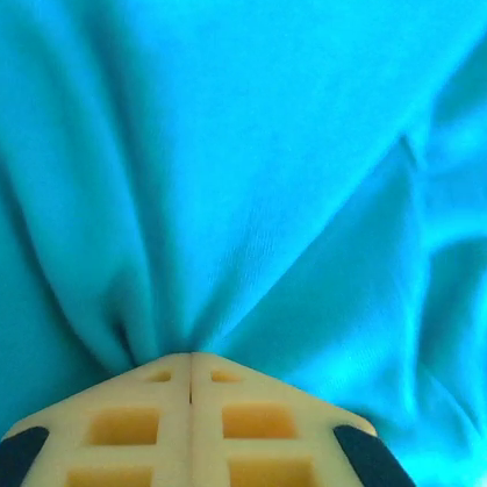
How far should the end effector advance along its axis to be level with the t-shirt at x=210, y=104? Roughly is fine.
The along-axis distance from the fingertips to the t-shirt at x=210, y=104 works out to 1 in.
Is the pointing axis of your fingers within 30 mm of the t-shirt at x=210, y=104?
No.
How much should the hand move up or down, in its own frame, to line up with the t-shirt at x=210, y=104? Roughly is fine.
The up/down offset of the t-shirt at x=210, y=104 from the tool axis, in the gripper frame, is 2 in up.
